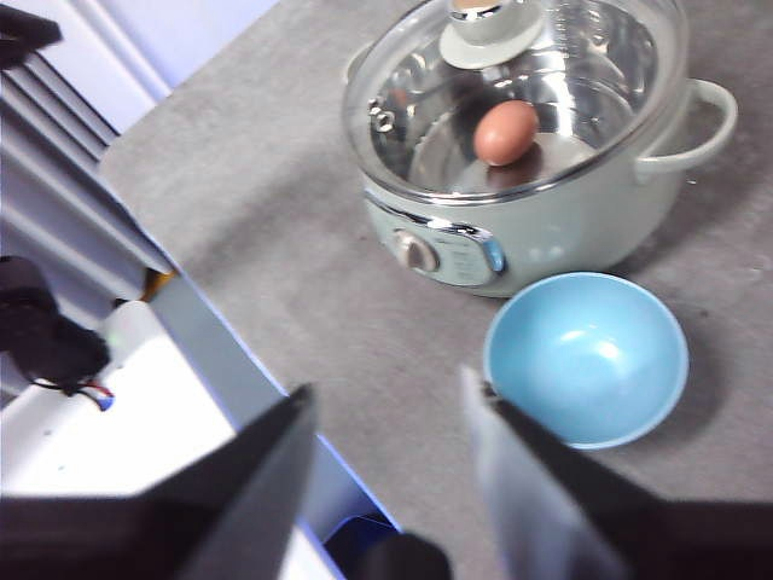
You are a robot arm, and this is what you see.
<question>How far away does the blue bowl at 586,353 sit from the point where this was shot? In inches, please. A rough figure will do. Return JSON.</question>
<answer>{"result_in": 15}</answer>
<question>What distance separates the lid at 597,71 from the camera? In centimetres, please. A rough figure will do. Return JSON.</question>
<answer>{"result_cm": 43}</answer>
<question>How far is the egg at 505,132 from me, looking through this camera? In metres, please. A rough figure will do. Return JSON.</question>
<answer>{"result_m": 0.42}</answer>
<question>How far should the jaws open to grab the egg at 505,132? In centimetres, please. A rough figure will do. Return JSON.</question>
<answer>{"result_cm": 6}</answer>
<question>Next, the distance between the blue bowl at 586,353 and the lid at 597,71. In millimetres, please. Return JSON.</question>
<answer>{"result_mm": 223}</answer>
